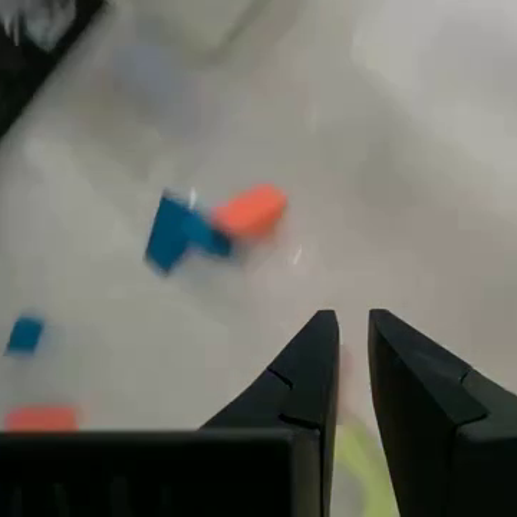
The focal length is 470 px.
(1) Would the orange block at pixel (x=249, y=216) remain out ahead of the end effector after it moves 30 centimetres forward? True or false?
Solution: false
(2) Can you confirm the orange block at pixel (x=249, y=216) lies to the right of the end effector? True or false?
Solution: false
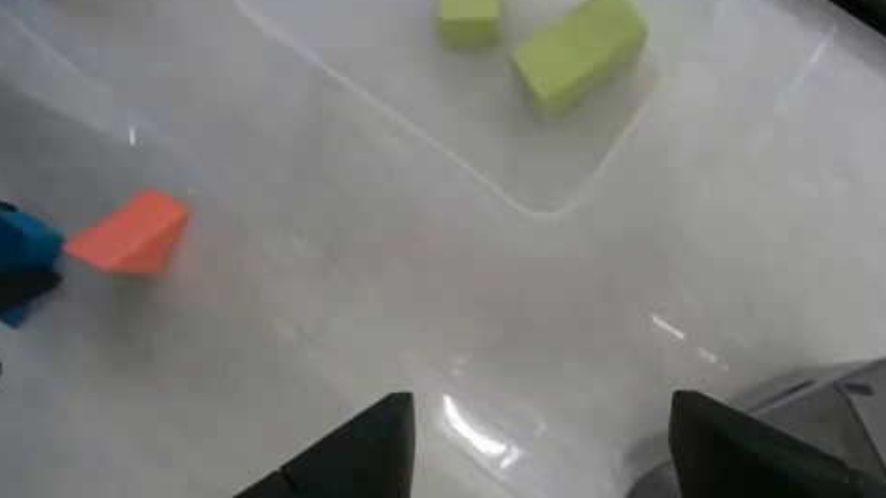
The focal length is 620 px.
(3) Would the yellow-green brick at pixel (x=475, y=25) remain out ahead of the end effector after it moves 11 centimetres forward? True or false?
Solution: true
(4) Can you confirm the yellow-green brick at pixel (x=475, y=25) lies to the right of the end effector? True or false?
Solution: false
